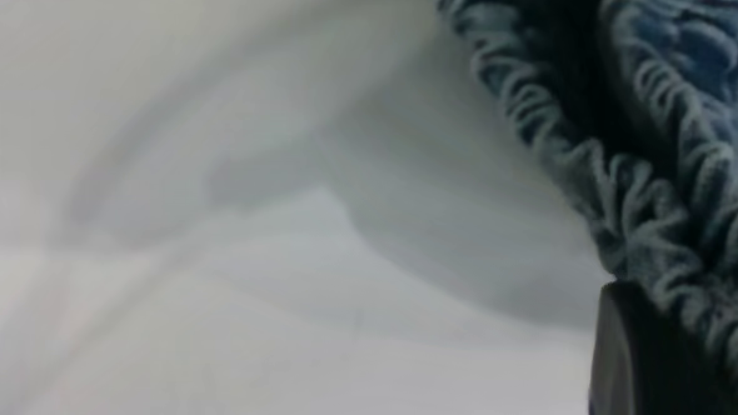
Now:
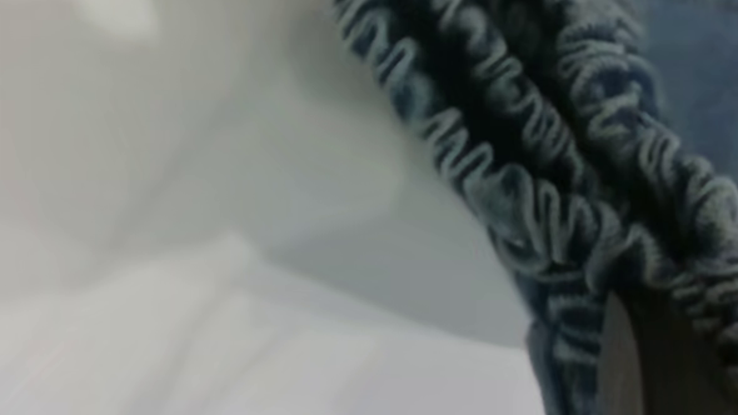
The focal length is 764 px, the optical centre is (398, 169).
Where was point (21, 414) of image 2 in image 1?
out of view
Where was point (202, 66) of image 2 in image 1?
out of view
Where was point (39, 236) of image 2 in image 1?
out of view
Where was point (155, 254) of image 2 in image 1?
out of view
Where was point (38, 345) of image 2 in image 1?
out of view
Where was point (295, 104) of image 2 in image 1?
out of view
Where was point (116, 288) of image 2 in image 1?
out of view
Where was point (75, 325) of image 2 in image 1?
out of view
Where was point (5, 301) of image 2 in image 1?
out of view
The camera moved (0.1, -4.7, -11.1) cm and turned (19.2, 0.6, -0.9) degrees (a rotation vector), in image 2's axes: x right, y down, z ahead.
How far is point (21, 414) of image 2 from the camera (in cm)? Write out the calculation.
In image 1: out of view, so can't triangulate
Estimated depth ~ 22.0 cm
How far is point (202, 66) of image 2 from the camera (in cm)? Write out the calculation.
In image 1: out of view, so can't triangulate
Estimated depth ~ 22.2 cm
